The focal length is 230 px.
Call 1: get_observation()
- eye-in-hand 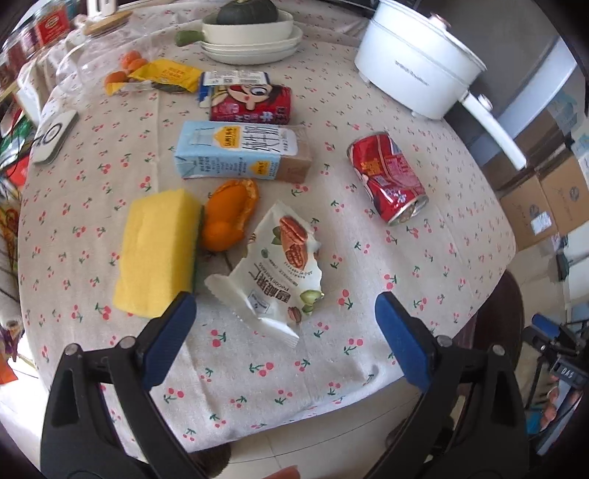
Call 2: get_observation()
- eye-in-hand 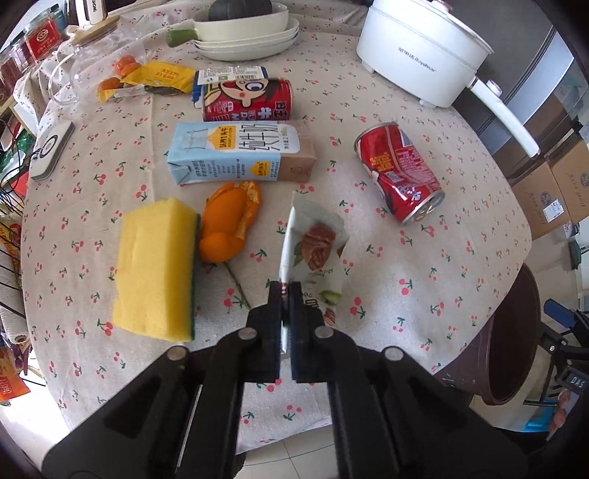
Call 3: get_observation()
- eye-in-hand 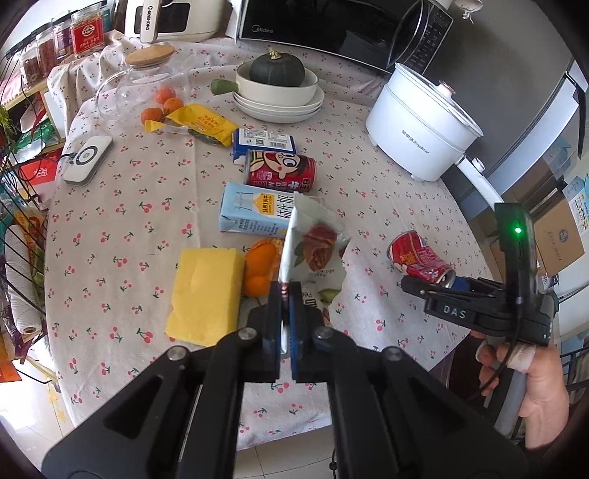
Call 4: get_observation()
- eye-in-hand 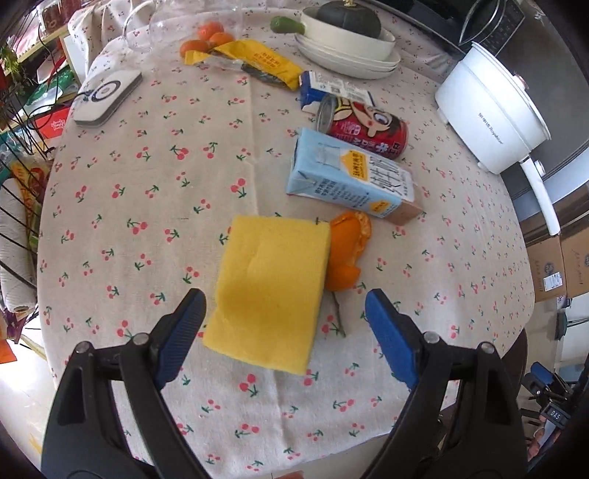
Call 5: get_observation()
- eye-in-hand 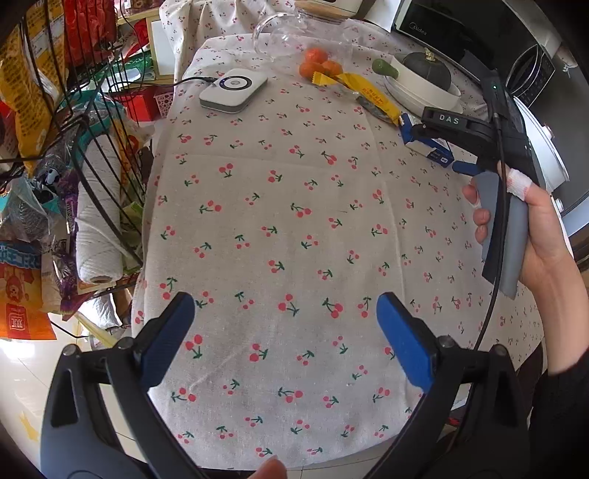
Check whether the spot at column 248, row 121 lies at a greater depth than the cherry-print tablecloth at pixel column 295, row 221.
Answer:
yes
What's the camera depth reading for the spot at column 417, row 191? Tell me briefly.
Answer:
23.7 cm, roughly.
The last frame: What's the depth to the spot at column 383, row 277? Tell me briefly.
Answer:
Depth: 18.3 cm.
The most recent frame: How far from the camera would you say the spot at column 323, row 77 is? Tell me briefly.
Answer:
Around 25.5 cm.
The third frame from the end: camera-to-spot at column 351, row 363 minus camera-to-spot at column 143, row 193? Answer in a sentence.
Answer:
Depth difference is -18.7 cm.
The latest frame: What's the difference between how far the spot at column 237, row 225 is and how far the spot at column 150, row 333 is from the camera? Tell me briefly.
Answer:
10.8 cm more distance.
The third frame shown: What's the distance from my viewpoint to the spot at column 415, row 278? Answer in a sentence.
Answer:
Its depth is about 21.0 cm.
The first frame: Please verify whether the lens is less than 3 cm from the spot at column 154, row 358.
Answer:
no
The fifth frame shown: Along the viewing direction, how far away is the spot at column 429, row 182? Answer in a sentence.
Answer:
It's about 25.1 cm away.
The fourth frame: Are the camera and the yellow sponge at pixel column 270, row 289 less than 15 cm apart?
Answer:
yes
